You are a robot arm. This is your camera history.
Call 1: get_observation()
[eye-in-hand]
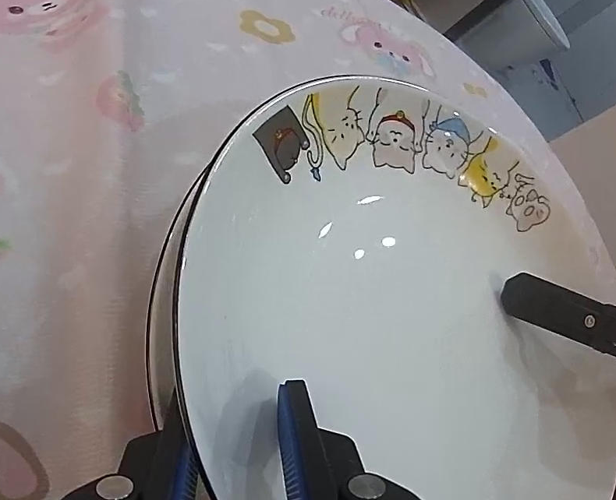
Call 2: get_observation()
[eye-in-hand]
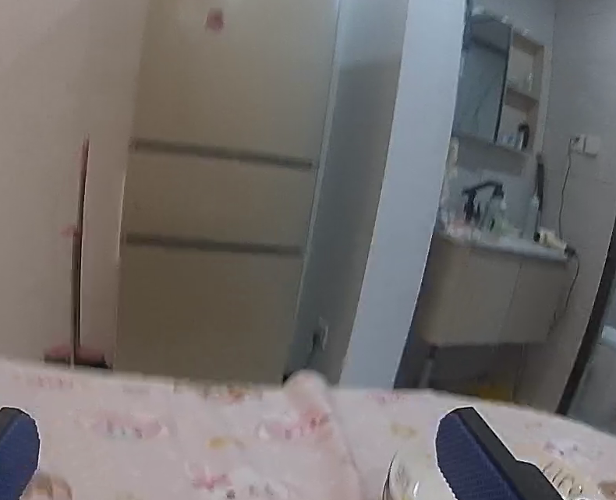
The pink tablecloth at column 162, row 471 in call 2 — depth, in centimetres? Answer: approximately 34.1 cm
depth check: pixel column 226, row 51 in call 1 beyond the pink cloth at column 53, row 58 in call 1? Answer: yep
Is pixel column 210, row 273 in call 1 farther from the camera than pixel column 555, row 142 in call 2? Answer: nope
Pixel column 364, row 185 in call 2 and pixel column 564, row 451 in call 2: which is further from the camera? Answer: pixel column 364, row 185 in call 2
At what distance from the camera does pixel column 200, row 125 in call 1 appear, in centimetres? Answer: approximately 19.2 cm
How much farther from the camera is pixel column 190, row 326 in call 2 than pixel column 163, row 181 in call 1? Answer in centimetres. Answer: 112.5 cm
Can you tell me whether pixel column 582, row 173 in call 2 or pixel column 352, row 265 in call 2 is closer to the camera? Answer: pixel column 352, row 265 in call 2
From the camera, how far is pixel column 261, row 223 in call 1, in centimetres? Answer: approximately 14.8 cm
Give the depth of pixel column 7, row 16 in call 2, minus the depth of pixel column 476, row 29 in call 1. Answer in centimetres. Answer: -82.7 cm
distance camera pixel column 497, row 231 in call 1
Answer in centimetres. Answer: approximately 21.3 cm
